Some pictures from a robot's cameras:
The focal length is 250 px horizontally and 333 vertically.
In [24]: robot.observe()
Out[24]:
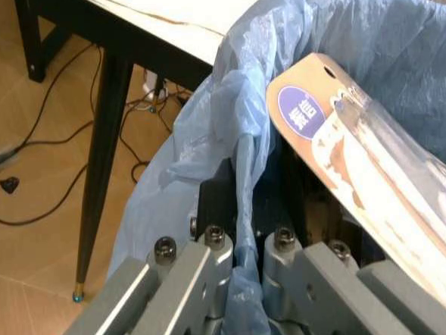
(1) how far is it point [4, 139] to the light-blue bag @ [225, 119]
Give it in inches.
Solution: 46.2 in.
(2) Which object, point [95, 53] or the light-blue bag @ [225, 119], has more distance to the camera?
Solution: Point [95, 53].
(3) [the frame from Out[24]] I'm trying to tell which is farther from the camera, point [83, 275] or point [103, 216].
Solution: Point [103, 216].
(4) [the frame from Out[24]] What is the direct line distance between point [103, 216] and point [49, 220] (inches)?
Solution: 7.0 in.
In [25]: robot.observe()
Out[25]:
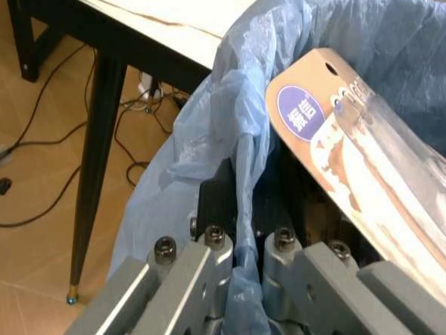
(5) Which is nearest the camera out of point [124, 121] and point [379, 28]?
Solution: Point [379, 28].
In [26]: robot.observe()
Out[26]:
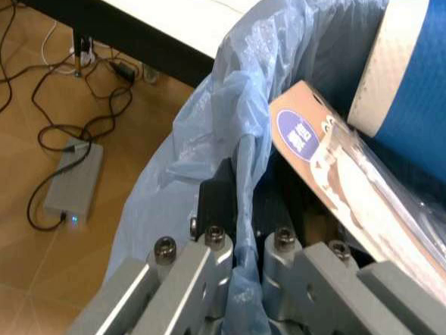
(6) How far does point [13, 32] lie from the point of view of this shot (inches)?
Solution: 44.8 in.
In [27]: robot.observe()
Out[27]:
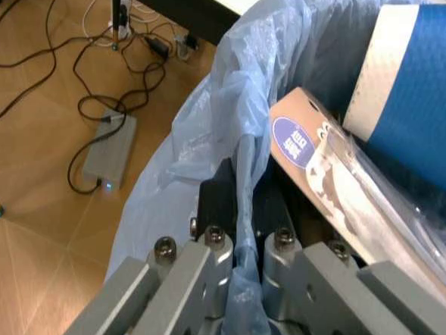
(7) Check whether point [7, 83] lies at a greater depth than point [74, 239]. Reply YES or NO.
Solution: YES.
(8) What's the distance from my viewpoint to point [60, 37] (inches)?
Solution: 44.8 in.
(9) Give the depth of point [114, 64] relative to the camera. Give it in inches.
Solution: 46.5 in.
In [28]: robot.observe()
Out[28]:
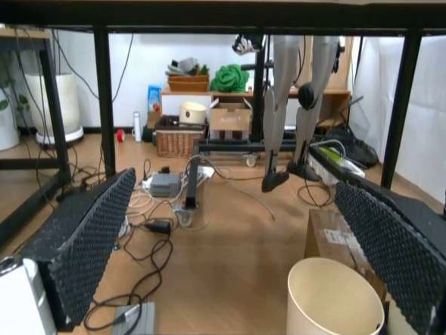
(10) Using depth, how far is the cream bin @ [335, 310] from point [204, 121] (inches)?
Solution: 63.3 in.
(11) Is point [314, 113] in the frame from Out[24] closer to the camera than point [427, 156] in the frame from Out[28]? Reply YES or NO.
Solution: YES.
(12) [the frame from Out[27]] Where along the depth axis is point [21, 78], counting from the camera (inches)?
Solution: 38.7 in.
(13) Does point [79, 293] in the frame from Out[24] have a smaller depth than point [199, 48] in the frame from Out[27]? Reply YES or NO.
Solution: YES.
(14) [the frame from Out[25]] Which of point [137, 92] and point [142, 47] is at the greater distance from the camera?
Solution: Point [137, 92].
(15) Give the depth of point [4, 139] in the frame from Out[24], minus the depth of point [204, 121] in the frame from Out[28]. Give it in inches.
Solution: -47.5 in.
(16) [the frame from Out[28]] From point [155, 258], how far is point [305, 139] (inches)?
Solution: 35.6 in.
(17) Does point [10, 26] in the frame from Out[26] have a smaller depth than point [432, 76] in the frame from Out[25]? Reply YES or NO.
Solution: NO.
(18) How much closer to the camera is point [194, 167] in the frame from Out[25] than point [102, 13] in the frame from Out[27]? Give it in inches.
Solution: 46.0 in.
